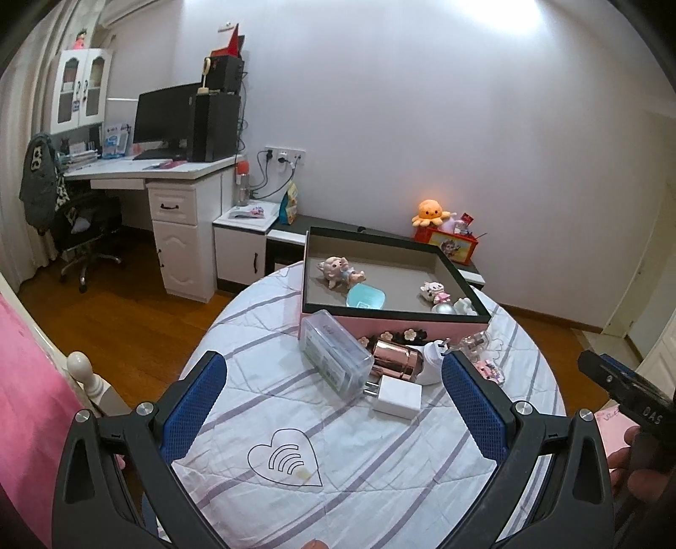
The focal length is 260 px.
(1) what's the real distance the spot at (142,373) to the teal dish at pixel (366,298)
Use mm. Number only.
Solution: 1093
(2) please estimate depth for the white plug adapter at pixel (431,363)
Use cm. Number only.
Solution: 27.7
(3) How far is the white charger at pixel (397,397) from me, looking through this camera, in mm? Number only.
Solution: 250
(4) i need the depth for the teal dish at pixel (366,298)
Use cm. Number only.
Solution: 36.2
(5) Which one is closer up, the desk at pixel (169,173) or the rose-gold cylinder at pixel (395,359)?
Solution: rose-gold cylinder
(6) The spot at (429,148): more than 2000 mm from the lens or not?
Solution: No
